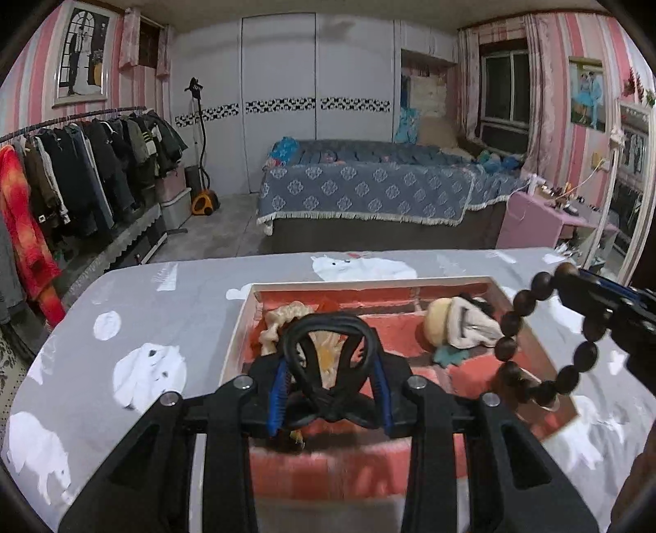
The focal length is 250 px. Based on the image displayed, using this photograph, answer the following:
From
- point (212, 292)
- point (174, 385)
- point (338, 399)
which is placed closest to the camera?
point (338, 399)

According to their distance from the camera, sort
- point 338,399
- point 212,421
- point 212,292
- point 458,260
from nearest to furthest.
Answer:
point 212,421, point 338,399, point 212,292, point 458,260

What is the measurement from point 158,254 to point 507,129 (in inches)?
156.92

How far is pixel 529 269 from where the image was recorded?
1.206 feet

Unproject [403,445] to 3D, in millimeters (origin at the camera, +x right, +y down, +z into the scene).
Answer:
(62, 146, 166)

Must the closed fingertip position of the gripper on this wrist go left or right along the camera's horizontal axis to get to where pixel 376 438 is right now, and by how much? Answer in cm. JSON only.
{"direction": "right", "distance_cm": 4.0}

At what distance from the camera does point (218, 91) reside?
2.368 m

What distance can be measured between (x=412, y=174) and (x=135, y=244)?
81.78 inches

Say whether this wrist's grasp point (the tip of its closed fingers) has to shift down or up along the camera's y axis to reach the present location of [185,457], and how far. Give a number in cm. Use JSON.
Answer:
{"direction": "down", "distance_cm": 2.0}

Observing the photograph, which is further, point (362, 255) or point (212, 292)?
point (362, 255)

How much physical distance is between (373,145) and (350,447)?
3.170 m

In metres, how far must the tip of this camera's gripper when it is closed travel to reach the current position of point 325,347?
0.083

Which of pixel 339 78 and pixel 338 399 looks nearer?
pixel 338 399

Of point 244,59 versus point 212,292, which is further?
point 244,59

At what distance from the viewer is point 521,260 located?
397 millimetres

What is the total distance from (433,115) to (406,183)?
2512 mm

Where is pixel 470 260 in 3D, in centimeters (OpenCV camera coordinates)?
(25.7, -1.6, 40.4)

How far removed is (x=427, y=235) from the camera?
1.504m

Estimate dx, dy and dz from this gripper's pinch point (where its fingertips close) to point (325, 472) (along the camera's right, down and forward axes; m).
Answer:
(-0.002, 0.123, 0.019)

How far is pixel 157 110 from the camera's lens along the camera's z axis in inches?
83.78

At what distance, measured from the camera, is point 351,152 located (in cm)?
261.7

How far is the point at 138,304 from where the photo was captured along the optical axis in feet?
0.983

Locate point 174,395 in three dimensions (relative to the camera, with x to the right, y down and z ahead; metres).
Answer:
(-0.051, 0.042, 0.065)

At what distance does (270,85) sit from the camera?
2.447 m

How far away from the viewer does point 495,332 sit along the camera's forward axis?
0.790 ft

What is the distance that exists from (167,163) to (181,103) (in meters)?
1.393

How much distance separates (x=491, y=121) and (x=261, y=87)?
2943 mm
